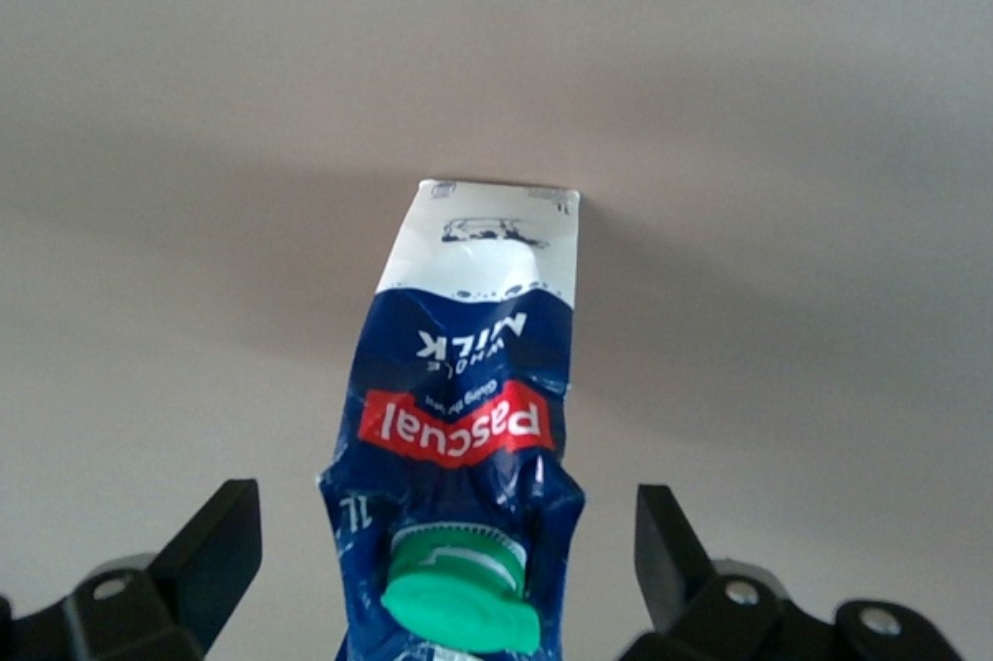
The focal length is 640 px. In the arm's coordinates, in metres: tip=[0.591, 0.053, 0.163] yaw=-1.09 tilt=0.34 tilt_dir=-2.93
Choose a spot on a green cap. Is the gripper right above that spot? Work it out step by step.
Green cap: pixel (456, 574)
Where the gripper would land: (454, 499)
Gap right in the picture ≈ 0.006 m
Gap up in the picture ≈ 0.011 m (measured in the arm's xy plane; from this camera angle, the point appears below the landing spot)
Picture right, in the arm's axes = (cos(yaw), sin(yaw)) = (cos(-1.09), sin(-1.09)) = (0.462, -0.887)
Picture up, in the arm's axes = (-sin(yaw), cos(yaw)) = (0.887, 0.462)
Move = gap right * picture right + gap up * picture up = 0.006 * (0.462, -0.887) + 0.011 * (0.887, 0.462) = (0.013, 0.000) m
Goal = tip + move = (0.591, 0.053) + (0.013, 0.000) = (0.604, 0.053) m
Length of the move = sqrt(0.013^2 + 0.000^2) = 0.013 m
Lined up (within 0.02 m)? 0.013 < 0.02, so yes
